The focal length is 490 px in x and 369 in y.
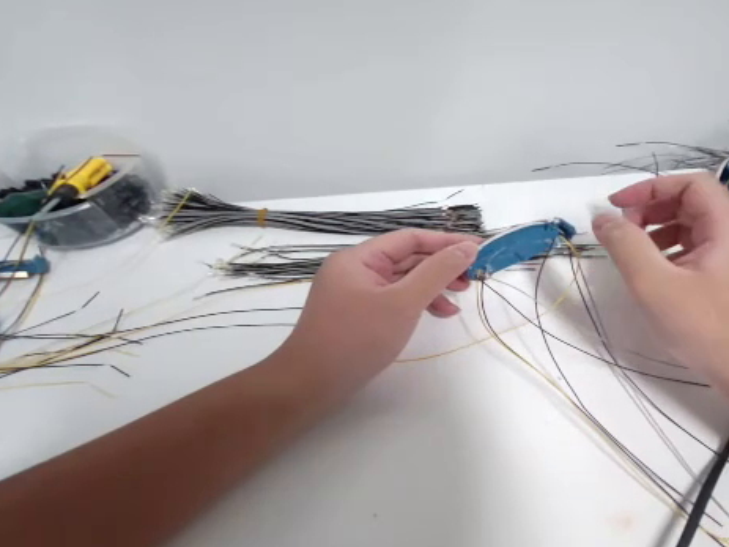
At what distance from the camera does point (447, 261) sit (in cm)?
27.6

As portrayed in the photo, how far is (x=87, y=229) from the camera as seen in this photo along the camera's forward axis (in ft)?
1.325

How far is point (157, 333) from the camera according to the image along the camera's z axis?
350 mm

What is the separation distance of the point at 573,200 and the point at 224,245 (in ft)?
0.939

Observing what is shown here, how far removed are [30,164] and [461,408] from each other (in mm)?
453

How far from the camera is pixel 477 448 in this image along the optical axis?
25.8cm

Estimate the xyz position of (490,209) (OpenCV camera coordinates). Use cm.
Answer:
(10.6, -6.9, 40.2)

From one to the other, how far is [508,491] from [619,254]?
0.175 metres

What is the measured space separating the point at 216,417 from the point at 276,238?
0.665 feet

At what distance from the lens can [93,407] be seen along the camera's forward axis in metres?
0.317

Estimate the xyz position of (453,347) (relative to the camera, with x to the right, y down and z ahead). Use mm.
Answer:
(59, 63, 309)

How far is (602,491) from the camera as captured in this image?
23.3 centimetres

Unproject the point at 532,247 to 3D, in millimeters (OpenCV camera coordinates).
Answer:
(105, -21, 298)

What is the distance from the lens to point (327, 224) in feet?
1.324

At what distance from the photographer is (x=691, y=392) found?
0.262m

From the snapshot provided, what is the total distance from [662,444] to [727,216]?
6.54 inches

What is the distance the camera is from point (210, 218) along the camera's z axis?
40.6 cm
